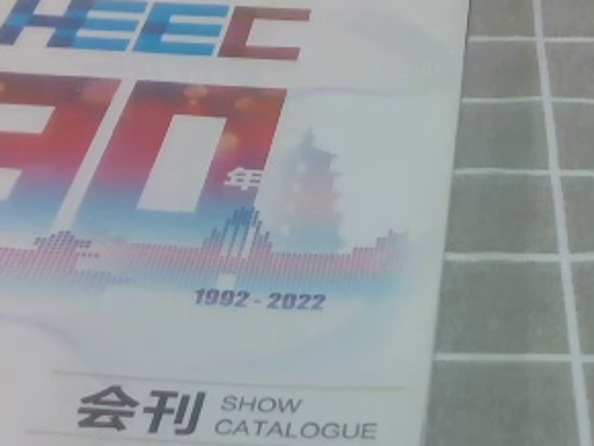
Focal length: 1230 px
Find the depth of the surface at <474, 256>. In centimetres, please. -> 33.2 cm
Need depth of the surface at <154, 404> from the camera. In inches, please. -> 11.1 in
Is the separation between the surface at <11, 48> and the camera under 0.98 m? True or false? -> true
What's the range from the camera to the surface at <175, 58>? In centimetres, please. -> 39.4 cm
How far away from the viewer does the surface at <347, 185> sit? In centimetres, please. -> 33.6 cm
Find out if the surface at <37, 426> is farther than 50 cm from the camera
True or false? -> false
